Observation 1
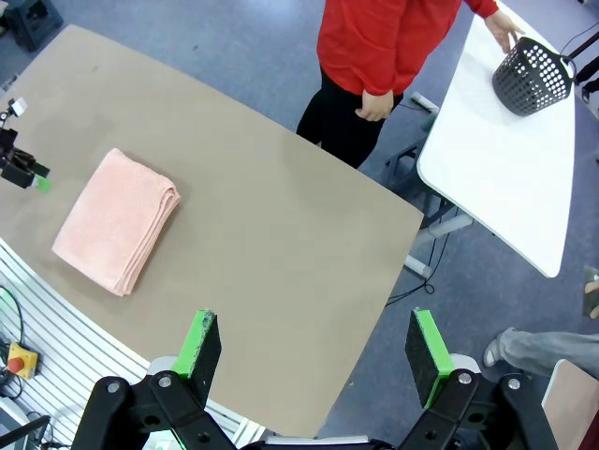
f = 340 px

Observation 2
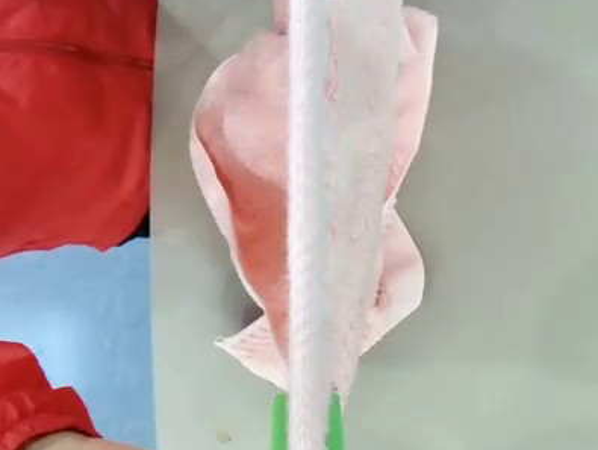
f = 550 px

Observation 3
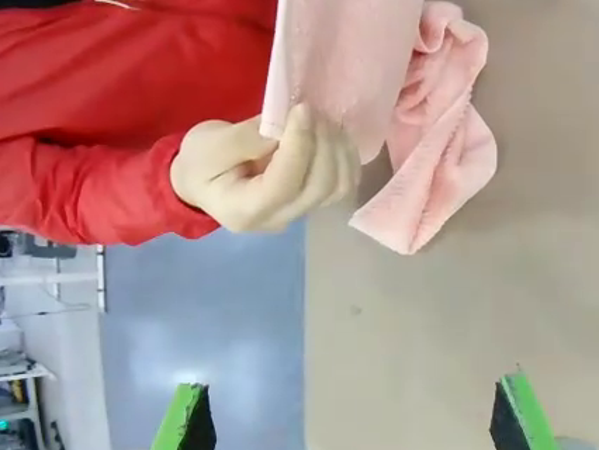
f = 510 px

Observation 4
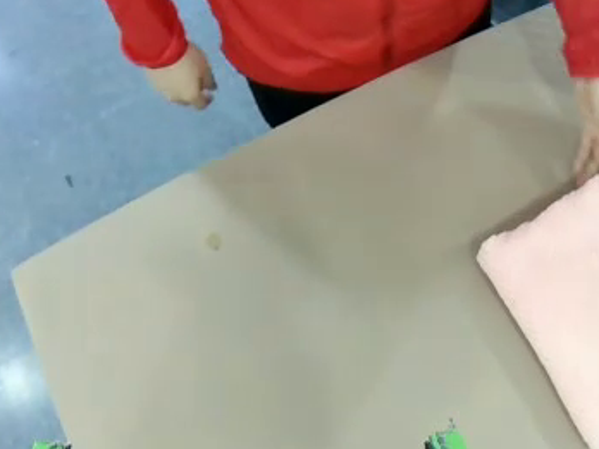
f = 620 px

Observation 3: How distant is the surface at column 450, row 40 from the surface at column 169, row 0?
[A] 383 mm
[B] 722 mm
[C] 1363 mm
[A] 383 mm

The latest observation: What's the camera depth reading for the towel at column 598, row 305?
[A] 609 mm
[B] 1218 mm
[A] 609 mm

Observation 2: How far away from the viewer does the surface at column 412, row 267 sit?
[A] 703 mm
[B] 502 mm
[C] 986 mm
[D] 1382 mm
[B] 502 mm

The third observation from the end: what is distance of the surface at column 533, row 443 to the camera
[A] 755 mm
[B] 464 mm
[B] 464 mm

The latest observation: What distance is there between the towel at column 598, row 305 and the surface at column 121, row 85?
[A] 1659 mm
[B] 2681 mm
[A] 1659 mm

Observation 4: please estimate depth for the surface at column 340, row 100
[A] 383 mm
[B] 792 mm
[B] 792 mm

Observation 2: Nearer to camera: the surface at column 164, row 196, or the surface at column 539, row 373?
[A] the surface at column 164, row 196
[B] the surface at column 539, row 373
[B] the surface at column 539, row 373

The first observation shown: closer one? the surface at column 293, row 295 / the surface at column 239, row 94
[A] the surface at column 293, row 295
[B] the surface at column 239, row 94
[A] the surface at column 293, row 295

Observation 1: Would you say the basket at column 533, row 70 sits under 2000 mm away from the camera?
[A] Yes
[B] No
[A] Yes

